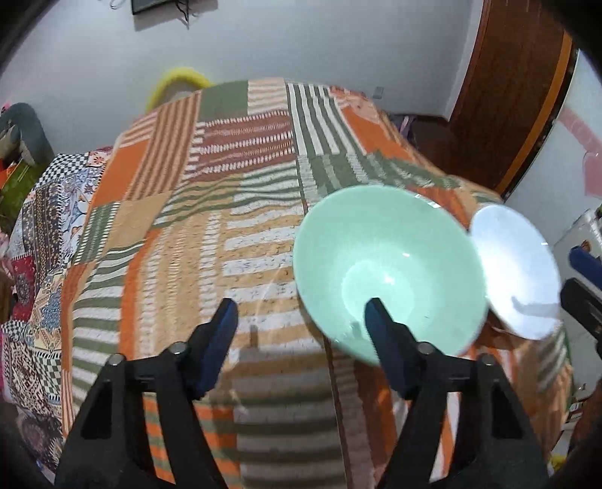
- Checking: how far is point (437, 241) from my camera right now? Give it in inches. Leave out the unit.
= 6.7
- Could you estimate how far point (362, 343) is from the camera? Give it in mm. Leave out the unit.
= 118
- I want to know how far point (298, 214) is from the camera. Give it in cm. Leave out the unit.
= 21.1
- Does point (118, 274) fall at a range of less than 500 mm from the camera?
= yes
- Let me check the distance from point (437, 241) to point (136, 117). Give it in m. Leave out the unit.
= 1.422
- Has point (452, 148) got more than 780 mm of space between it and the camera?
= yes
